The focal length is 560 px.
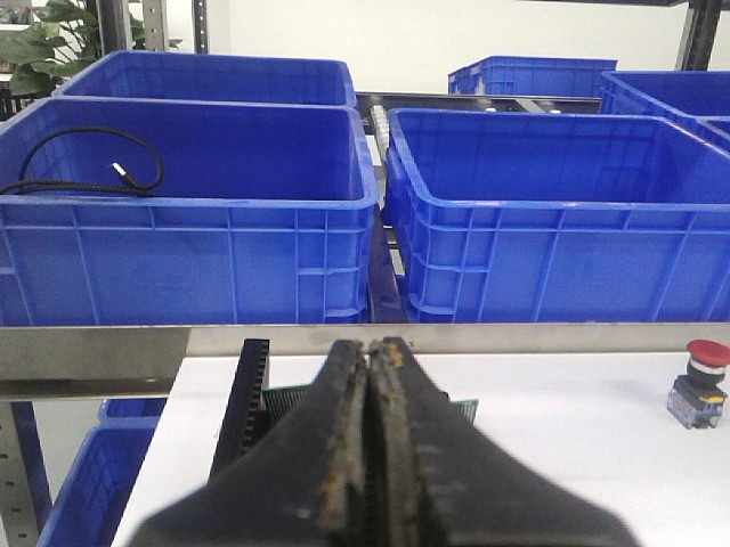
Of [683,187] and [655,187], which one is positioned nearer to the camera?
[683,187]

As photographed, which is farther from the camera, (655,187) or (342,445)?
(655,187)

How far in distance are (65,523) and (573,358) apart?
738mm

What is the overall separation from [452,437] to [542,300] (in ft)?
1.868

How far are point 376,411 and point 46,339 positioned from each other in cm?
56.8

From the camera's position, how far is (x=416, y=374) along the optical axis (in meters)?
0.100

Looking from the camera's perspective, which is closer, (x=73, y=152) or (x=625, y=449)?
(x=625, y=449)

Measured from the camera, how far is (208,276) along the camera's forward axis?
0.561 meters

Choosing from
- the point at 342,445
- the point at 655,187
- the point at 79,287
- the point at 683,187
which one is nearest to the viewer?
the point at 342,445

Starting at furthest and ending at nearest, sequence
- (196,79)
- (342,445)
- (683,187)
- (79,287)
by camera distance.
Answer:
(196,79) → (683,187) → (79,287) → (342,445)

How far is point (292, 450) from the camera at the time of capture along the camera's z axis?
0.246 ft

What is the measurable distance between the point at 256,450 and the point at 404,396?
0.026m

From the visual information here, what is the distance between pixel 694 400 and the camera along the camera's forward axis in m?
0.511

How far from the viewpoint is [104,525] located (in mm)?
915

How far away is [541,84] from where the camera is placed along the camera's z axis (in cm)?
183.8

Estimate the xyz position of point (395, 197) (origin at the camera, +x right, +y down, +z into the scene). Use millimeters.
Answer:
(38, -66, 728)

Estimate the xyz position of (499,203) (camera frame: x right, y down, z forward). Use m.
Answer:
(0.130, -0.044, 0.548)

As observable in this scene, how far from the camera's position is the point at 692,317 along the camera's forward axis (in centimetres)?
65.0

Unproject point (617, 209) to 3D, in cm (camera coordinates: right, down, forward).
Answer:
(25.1, -3.9, 56.2)

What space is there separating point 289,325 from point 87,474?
53.0 cm

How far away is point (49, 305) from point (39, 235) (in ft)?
0.275

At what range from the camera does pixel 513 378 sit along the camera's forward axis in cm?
58.5

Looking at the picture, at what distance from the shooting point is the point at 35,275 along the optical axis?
542 millimetres
